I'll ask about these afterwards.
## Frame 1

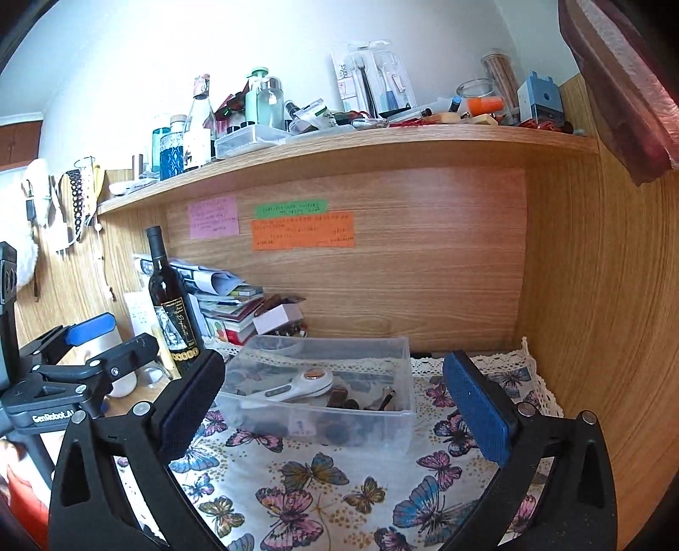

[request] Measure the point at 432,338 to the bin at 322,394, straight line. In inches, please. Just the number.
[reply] 9.2
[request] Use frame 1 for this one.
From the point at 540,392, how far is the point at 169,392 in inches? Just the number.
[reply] 16.4
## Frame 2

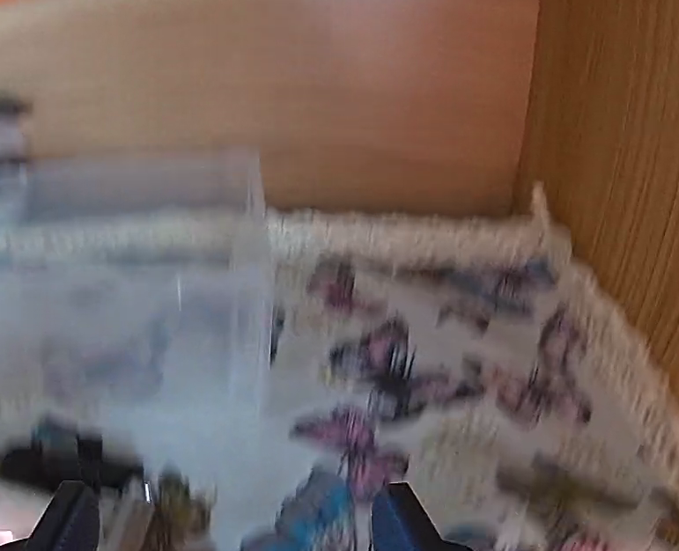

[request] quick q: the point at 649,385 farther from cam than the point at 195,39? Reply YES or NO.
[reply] NO
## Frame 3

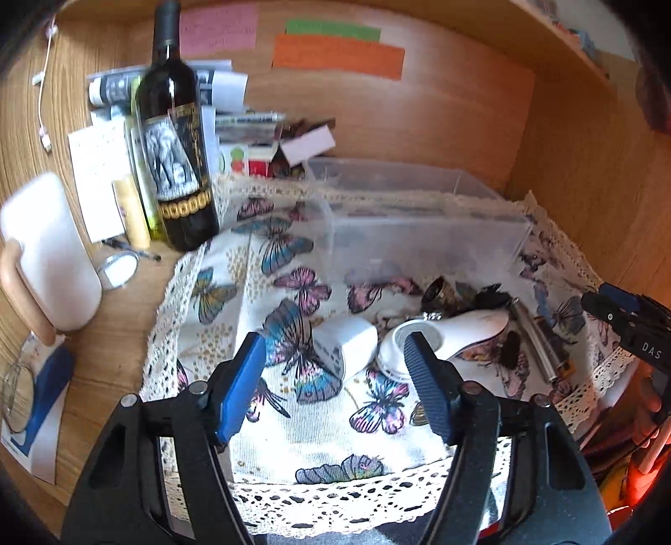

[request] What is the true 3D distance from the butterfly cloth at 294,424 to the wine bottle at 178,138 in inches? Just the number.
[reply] 10.1
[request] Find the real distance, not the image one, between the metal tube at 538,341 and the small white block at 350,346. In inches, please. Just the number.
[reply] 8.1
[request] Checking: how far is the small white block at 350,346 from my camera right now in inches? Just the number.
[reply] 6.1
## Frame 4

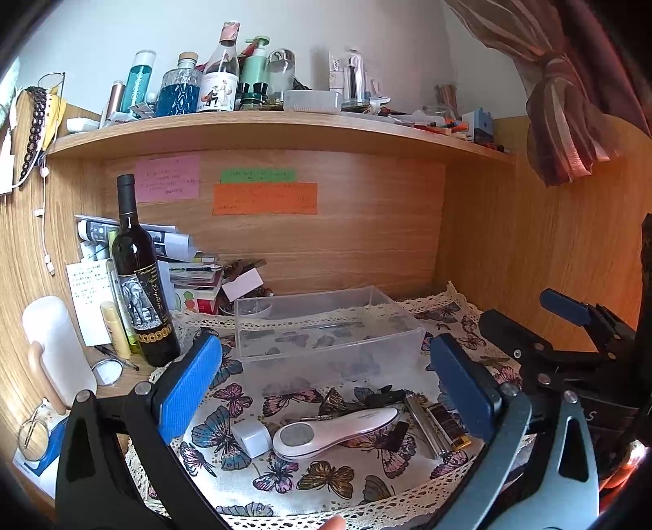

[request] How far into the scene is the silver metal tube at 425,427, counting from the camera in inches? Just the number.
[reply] 9.4
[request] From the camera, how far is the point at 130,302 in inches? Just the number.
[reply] 10.5
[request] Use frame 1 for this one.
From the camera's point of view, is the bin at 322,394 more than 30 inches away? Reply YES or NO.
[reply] NO
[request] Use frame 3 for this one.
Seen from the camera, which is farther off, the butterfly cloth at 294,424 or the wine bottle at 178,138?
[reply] wine bottle
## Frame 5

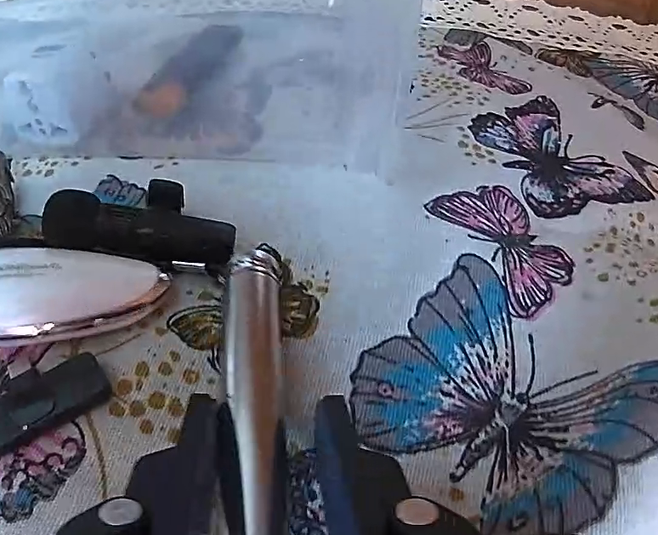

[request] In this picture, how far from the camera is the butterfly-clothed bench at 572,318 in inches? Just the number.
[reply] 5.9
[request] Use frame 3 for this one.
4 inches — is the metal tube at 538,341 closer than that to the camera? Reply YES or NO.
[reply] NO
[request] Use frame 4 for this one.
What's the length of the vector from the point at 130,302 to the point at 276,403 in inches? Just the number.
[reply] 9.6
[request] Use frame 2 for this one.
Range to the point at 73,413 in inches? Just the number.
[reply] 9.1
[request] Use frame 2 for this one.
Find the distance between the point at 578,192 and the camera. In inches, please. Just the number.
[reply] 13.8
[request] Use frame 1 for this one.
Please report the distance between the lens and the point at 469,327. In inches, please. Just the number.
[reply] 17.4
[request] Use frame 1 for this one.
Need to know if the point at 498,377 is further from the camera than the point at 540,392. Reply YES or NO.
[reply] YES
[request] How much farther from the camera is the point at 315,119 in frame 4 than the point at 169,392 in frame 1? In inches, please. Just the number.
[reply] 6.8
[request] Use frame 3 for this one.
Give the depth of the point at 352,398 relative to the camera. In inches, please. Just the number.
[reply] 6.3
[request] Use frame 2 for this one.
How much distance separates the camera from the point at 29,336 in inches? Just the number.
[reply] 9.5
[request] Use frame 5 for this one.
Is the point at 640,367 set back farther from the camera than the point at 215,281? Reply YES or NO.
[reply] NO
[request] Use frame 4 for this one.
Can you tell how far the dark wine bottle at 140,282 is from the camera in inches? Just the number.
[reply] 10.6
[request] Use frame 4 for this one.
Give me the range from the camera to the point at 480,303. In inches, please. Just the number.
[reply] 17.7
